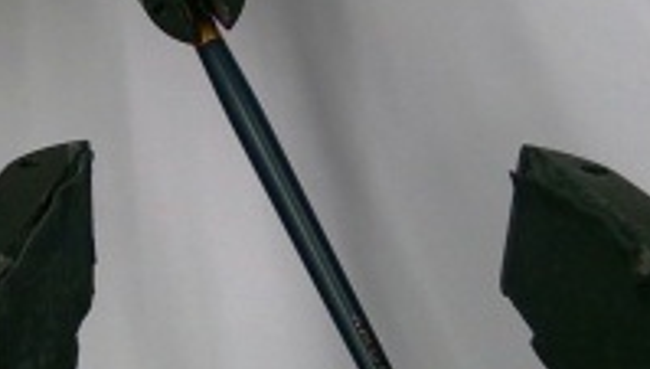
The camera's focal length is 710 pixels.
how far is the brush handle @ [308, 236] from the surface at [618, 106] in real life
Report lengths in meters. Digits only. 0.165
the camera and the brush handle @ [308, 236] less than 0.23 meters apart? yes
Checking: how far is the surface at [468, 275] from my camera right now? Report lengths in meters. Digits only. 0.239
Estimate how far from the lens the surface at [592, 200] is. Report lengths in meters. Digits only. 0.087
